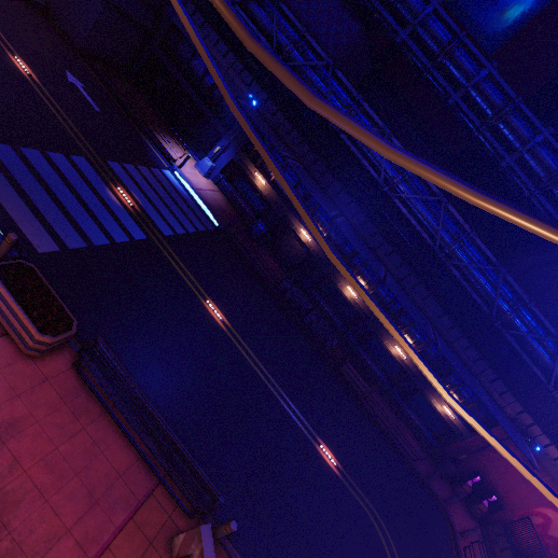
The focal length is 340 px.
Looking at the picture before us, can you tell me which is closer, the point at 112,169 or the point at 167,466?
the point at 167,466

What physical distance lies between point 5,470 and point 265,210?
20.4m

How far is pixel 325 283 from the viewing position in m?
24.6

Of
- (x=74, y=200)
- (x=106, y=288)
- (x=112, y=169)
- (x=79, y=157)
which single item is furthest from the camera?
(x=112, y=169)

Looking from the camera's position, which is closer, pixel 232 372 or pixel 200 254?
pixel 232 372

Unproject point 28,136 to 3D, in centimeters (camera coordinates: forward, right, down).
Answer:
(1292, -958, -544)

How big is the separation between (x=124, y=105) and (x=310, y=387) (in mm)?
20422

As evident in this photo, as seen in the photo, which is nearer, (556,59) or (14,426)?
(14,426)

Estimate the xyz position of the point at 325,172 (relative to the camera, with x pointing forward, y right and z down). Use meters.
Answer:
(22.60, 3.02, -6.90)

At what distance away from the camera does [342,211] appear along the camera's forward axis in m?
22.7

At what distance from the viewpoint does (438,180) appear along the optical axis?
167 centimetres

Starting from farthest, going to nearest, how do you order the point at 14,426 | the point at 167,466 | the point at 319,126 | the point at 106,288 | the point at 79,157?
1. the point at 319,126
2. the point at 79,157
3. the point at 106,288
4. the point at 167,466
5. the point at 14,426

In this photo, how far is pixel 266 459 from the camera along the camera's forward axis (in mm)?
12004

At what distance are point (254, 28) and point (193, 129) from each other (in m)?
7.64

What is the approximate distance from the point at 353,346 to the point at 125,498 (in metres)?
18.9

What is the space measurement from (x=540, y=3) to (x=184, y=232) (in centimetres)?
3257

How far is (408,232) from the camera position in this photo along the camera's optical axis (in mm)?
22987

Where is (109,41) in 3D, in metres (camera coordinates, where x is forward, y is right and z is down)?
(22.26, -11.09, -15.47)

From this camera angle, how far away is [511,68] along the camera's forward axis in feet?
92.9

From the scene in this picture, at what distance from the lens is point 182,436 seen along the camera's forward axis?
32.7ft

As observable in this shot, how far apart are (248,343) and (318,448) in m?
5.40

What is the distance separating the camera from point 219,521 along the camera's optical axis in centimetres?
918

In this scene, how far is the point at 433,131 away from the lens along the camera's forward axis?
30.7 m
